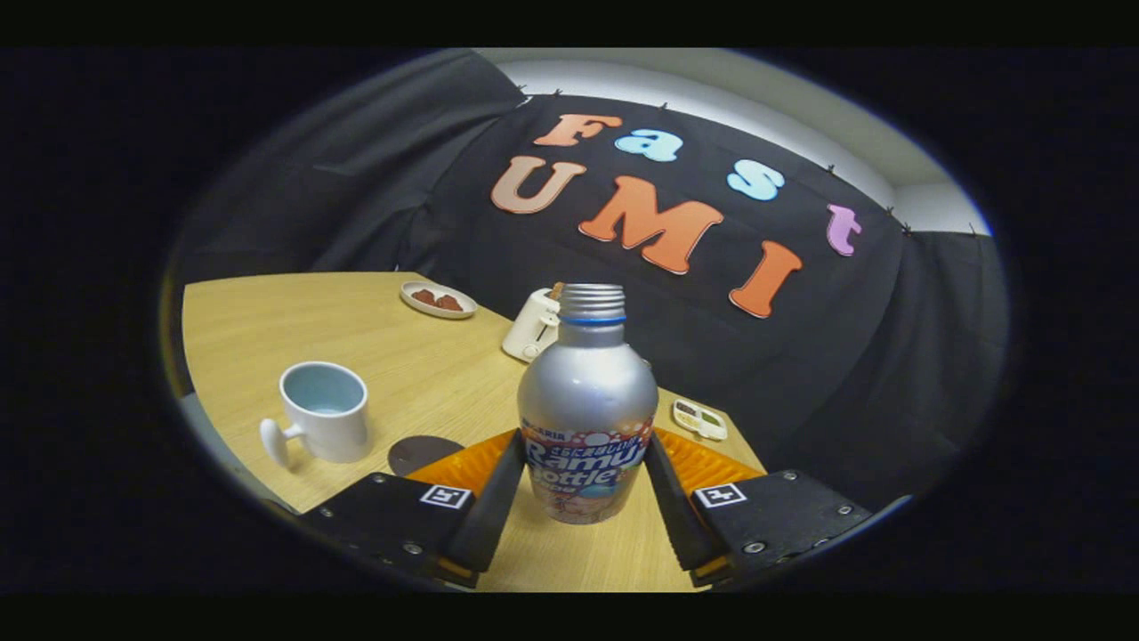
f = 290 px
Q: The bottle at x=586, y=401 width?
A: 6.0 cm
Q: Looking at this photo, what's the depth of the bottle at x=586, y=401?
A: 10.6 cm
